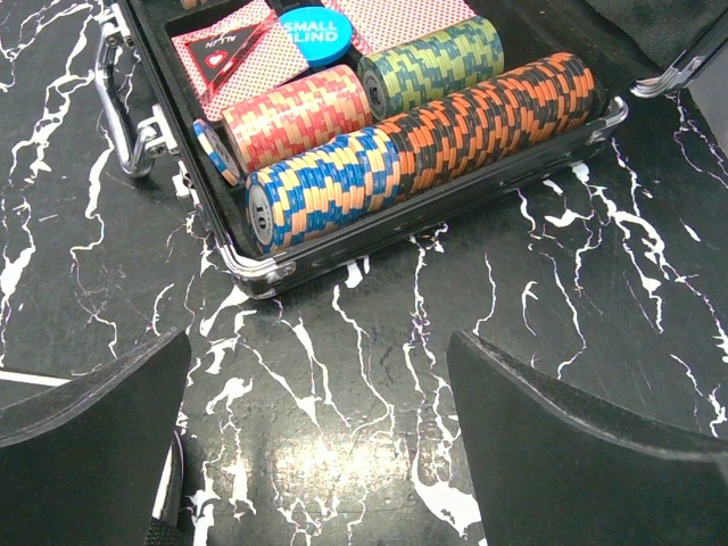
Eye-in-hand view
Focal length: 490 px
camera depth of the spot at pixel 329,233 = 225mm
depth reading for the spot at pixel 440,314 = 235mm
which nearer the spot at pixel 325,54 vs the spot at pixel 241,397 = The spot at pixel 241,397
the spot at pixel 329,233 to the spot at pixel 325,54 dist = 120mm
